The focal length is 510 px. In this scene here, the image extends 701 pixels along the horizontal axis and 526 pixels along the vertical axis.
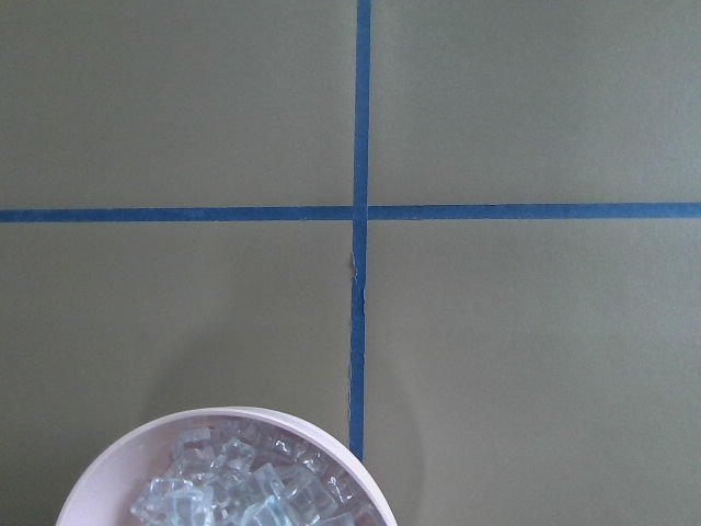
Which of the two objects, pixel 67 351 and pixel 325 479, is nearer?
pixel 325 479

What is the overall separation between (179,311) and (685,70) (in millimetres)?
384

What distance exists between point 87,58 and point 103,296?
18.6 cm

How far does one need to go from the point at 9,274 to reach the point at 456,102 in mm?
364

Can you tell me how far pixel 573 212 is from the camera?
1.104 ft

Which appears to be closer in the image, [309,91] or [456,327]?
[456,327]

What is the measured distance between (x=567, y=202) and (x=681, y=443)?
0.170 metres

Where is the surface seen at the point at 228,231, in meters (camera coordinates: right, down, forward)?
(-0.090, -0.022, 0.371)

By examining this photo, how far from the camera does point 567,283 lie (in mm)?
335

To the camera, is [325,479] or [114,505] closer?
[325,479]

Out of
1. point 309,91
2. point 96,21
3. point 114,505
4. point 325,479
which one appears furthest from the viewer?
point 96,21

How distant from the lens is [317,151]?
1.193 ft

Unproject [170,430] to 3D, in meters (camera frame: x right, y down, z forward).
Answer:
(-0.107, 0.099, 0.298)

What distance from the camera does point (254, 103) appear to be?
1.222 feet

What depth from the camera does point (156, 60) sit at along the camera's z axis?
386mm

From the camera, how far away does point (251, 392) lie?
1.189 feet

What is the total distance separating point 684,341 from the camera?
12.73 inches

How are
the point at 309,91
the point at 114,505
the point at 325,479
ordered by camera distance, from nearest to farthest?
the point at 325,479 → the point at 114,505 → the point at 309,91

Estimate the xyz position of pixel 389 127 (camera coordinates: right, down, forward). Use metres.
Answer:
(0.027, -0.094, 0.357)

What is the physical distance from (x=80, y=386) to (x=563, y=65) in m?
0.417

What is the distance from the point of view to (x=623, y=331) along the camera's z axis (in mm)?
329

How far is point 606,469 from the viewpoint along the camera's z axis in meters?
0.327

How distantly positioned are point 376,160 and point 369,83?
2.19 inches
